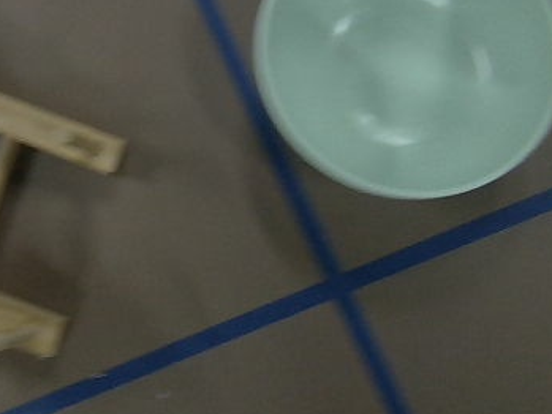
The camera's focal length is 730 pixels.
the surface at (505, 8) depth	35.8 cm
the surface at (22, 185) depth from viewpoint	40.5 cm
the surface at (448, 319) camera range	38.6 cm
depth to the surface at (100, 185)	40.2 cm
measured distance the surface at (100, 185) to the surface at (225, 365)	11.8 cm
